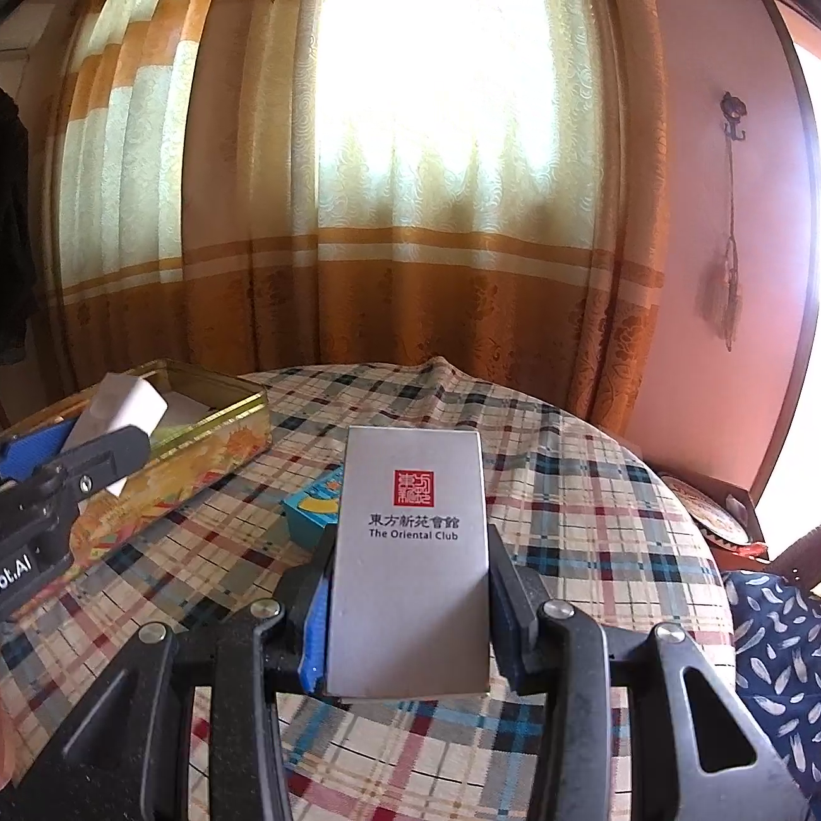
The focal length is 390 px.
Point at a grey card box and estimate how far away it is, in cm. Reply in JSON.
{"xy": [408, 600], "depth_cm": 9.0}
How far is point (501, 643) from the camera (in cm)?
8.0
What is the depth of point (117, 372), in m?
1.007
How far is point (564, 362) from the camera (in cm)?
63.5
